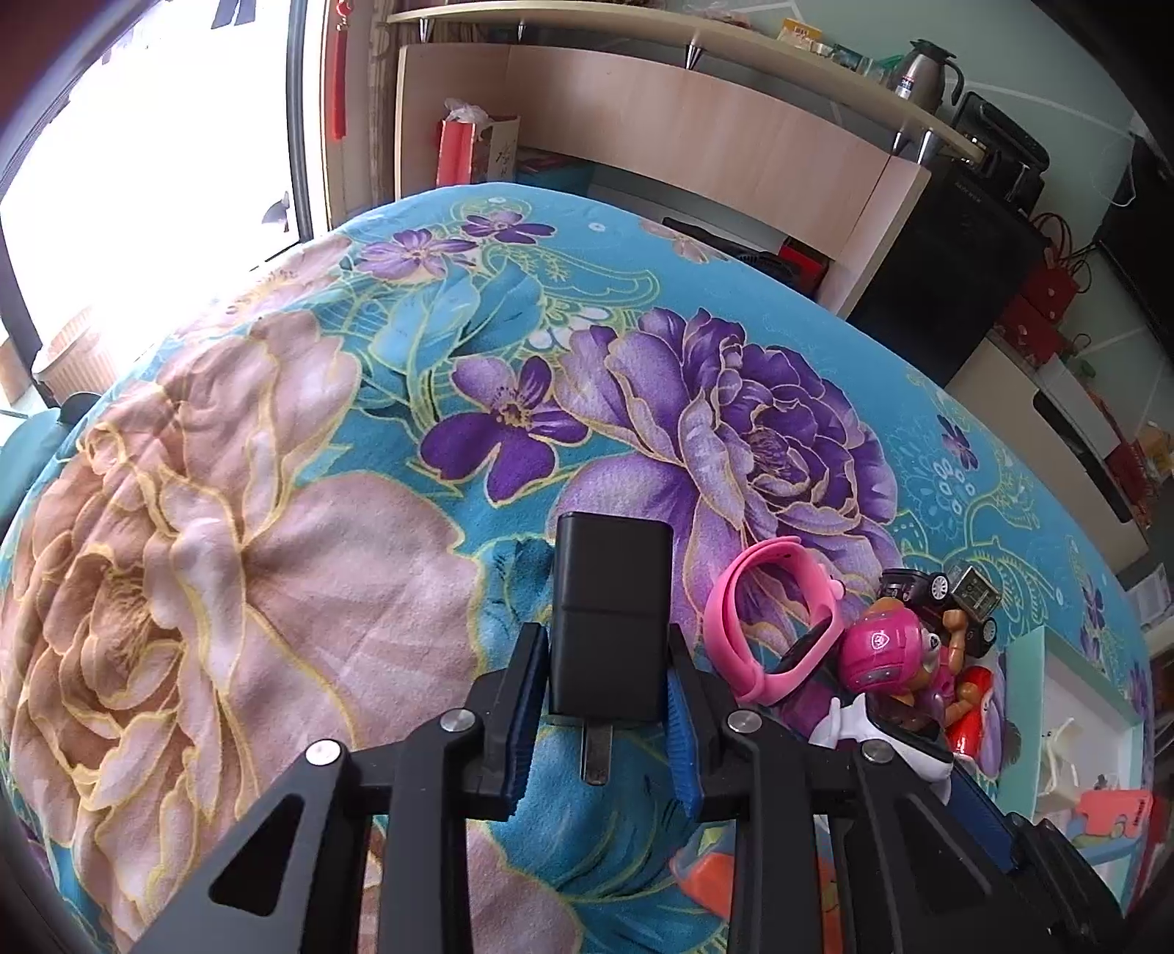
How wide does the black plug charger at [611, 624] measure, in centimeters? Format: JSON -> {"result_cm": 2.7}
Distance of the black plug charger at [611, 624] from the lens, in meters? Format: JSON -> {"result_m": 0.103}
